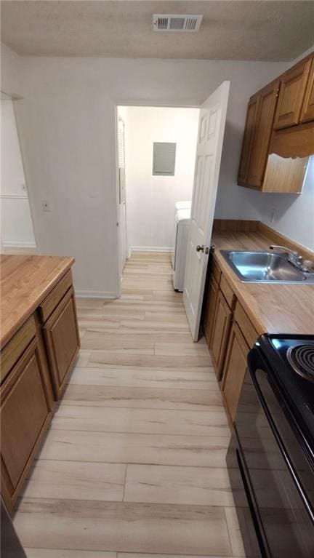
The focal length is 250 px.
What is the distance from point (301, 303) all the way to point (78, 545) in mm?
1549

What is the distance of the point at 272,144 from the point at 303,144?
0.44 metres

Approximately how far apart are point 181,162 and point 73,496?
4264 mm

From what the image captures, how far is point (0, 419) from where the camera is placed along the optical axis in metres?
1.04

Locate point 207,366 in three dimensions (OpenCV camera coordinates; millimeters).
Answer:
(427, 737, 2137)

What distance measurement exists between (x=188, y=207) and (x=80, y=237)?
5.23 feet

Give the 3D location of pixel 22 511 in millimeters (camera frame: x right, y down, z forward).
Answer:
(-654, 1125, 1228)

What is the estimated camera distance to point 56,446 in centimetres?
151

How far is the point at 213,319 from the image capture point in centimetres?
207

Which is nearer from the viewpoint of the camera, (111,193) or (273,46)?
(273,46)

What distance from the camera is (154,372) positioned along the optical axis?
2.06 m

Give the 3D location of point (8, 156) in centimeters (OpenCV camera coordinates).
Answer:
(-250, -207, 426)

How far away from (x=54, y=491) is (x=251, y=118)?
3027 millimetres

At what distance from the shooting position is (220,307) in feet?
6.04

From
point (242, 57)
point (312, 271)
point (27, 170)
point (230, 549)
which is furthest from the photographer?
point (27, 170)

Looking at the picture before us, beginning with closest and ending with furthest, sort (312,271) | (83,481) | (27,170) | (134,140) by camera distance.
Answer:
(83,481) < (312,271) < (27,170) < (134,140)

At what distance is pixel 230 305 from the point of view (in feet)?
5.28

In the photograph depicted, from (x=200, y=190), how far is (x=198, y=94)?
0.96 metres

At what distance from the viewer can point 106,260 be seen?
3008mm

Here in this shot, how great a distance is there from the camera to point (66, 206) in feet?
9.12

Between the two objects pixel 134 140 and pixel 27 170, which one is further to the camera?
pixel 134 140

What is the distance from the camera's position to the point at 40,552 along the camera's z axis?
43.4 inches

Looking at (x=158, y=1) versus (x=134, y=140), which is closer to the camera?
(x=158, y=1)
